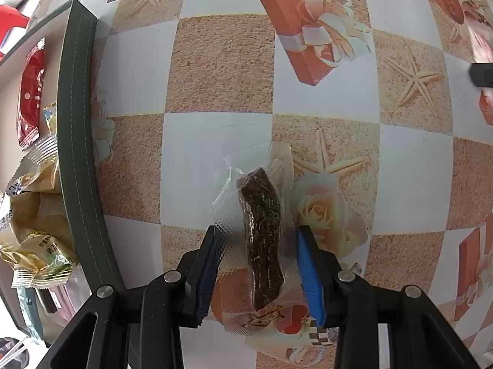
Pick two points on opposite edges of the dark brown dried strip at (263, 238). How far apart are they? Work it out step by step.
True size ~ 1.7 cm
Edges: (246, 241), (280, 236)
Apparent size = sqrt((280 - 246)**2 + (241 - 236)**2) = 34 px
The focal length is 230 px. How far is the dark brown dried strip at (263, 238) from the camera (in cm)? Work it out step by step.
Distance from the camera = focal length * true size / apparent size = 230 * 1.7 / 34 = 11.5 cm
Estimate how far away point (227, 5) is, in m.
0.12
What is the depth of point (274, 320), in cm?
12.8
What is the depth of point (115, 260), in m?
0.14
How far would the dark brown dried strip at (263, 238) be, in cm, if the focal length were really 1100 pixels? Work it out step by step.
Distance from the camera = focal length * true size / apparent size = 1100 * 1.7 / 34 = 55.0 cm
